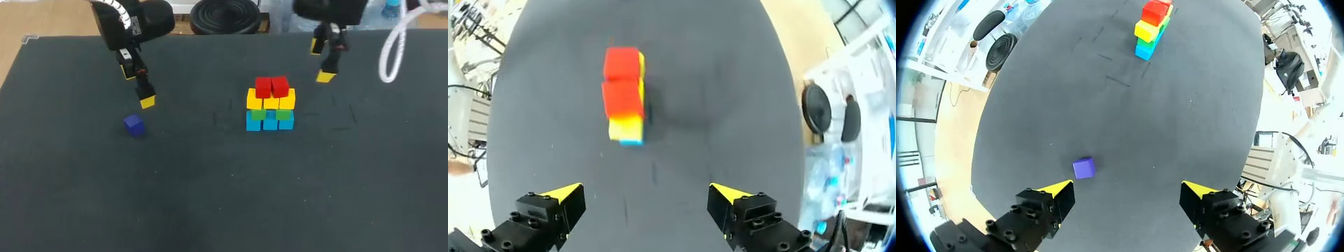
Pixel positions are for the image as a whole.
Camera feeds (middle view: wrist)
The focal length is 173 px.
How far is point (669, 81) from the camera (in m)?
0.262
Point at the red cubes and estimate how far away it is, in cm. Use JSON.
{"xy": [624, 83], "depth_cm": 14.2}
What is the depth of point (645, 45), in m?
0.274
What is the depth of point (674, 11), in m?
0.285
